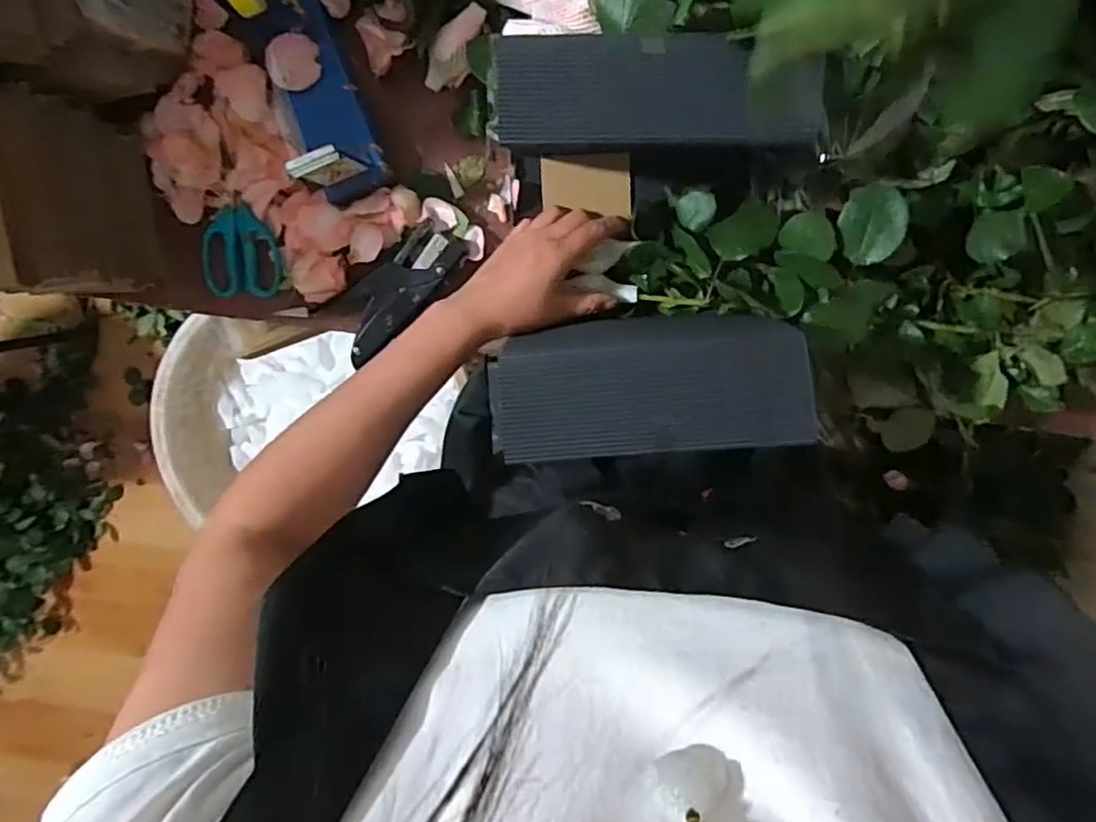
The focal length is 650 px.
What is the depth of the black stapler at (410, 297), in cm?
61.8
